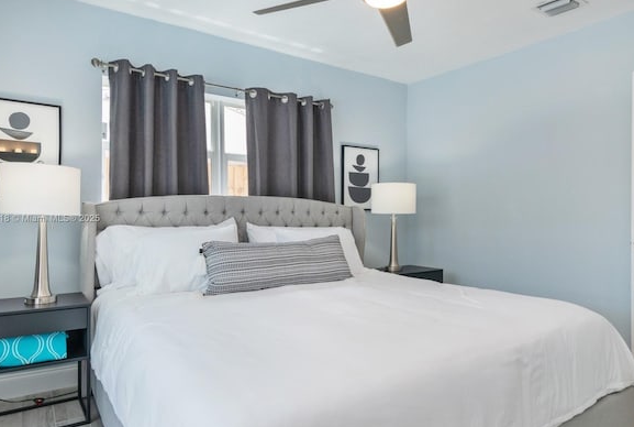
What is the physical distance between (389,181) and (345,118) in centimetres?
84

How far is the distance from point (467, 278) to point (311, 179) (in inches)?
70.0

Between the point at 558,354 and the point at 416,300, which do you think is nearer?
the point at 558,354

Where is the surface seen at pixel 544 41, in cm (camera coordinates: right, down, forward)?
(184, -139, 347)

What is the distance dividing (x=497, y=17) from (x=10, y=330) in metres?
3.59

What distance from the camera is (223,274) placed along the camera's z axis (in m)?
2.37

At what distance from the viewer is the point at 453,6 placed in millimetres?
2886

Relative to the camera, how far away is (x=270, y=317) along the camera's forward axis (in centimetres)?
179

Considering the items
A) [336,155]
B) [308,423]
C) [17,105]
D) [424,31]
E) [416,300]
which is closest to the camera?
[308,423]

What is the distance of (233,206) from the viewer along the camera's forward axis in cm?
320

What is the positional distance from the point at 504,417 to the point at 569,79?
290 centimetres

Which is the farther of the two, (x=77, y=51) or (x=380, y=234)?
(x=380, y=234)

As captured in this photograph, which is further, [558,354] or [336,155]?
[336,155]

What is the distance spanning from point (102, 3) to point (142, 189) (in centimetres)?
126

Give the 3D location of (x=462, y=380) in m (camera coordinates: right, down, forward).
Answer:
(0.45, 0.52, 1.32)

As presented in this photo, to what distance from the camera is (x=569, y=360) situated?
1691 millimetres

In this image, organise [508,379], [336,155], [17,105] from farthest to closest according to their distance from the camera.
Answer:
[336,155], [17,105], [508,379]

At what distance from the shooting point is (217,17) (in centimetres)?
302

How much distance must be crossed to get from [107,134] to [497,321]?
2.68 meters

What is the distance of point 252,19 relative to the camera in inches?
121

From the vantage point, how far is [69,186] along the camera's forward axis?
226cm

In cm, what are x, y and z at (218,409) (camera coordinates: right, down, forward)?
(-24, 47, 100)

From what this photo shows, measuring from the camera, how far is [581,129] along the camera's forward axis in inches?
128
